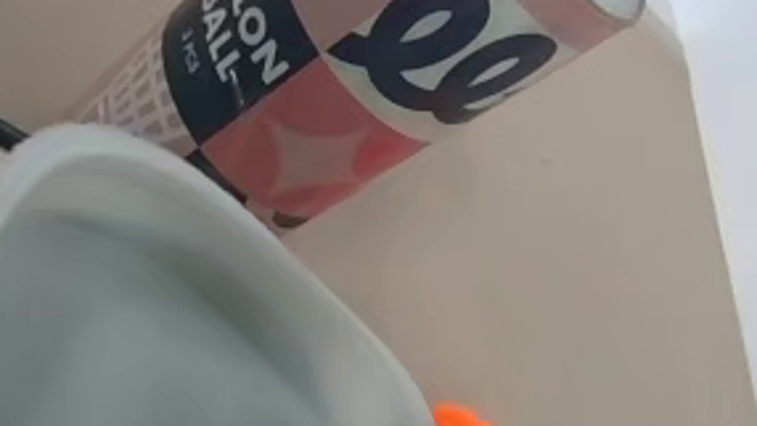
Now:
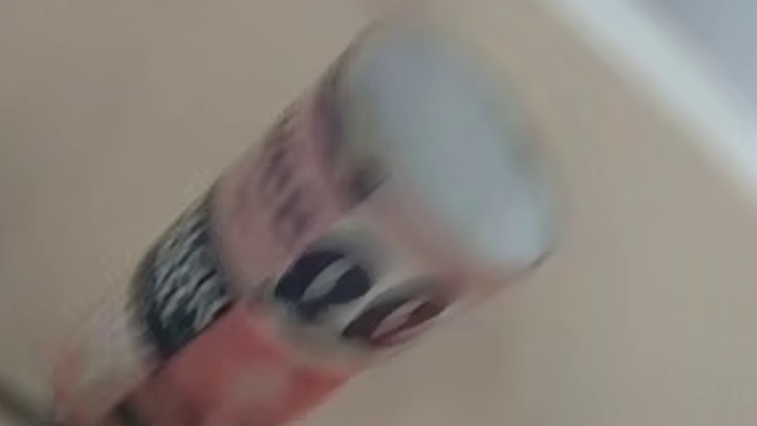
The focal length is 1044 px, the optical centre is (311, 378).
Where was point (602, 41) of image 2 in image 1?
out of view
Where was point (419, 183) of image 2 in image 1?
out of view
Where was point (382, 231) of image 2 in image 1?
out of view
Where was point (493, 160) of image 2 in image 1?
out of view
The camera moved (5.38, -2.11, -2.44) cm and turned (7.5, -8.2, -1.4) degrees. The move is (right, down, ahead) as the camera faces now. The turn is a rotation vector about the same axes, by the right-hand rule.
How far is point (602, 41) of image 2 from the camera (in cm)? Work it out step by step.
Same point in image 1: out of view, so can't triangulate
Depth by eye: about 75.1 cm
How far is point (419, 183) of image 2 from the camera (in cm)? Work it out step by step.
Same point in image 1: out of view, so can't triangulate
Depth by eye: about 24.1 cm
